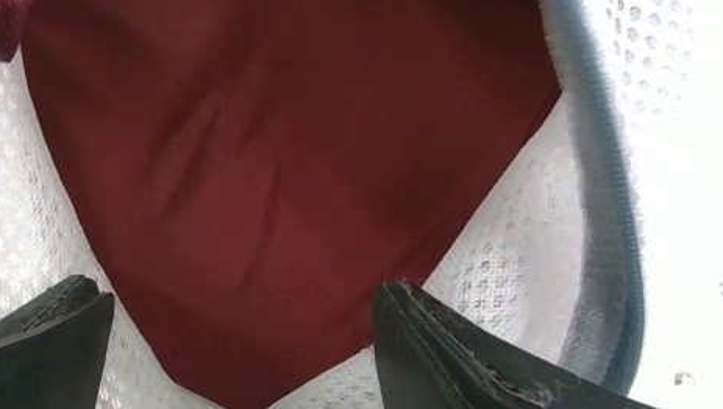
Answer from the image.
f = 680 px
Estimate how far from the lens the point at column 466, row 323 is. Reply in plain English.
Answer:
The point at column 466, row 323 sits 11.6 cm from the camera.
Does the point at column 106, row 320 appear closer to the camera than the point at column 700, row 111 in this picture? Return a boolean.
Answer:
true
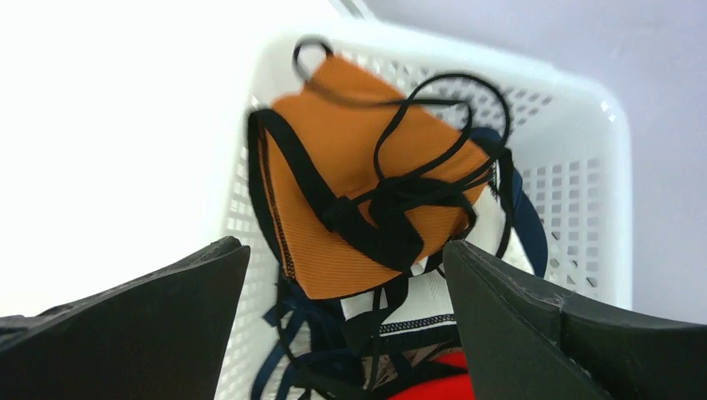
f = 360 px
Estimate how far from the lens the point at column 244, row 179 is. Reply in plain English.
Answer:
The point at column 244, row 179 sits 21.1 cm from the camera.
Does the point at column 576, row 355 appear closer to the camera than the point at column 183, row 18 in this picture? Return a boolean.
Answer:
true
